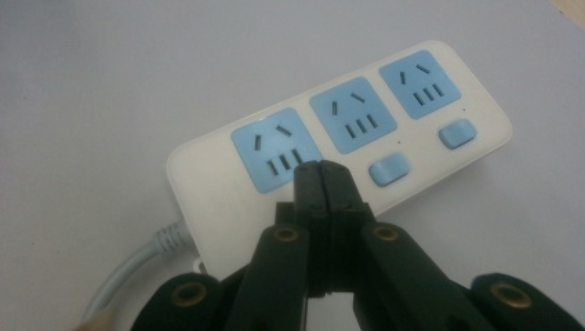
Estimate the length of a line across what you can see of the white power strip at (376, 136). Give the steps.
Real size ~ 16.3 cm
Edges: (187, 219), (484, 90)
Apparent size = sqrt((484 - 187)**2 + (219 - 90)**2) = 324 px
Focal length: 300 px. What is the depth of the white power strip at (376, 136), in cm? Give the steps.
Depth = focal length * real size / apparent size = 300 * 16.3 / 324 = 15.1 cm
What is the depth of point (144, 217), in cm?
15.6
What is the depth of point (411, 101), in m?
0.153
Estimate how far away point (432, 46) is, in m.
0.167
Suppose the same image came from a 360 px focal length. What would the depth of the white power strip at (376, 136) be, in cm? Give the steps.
Depth = focal length * real size / apparent size = 360 * 16.3 / 324 = 18.1 cm
